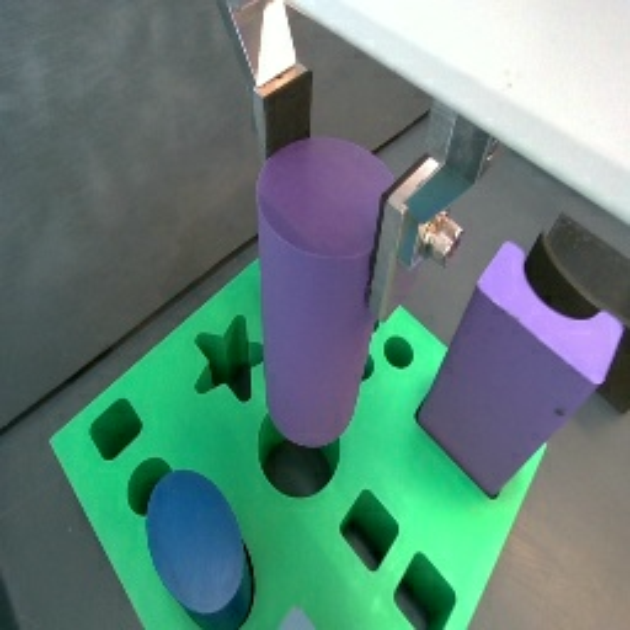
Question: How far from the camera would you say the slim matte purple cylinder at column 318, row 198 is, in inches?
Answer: About 5.5 in from the camera.

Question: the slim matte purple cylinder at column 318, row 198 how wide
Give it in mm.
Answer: It measures about 40 mm.

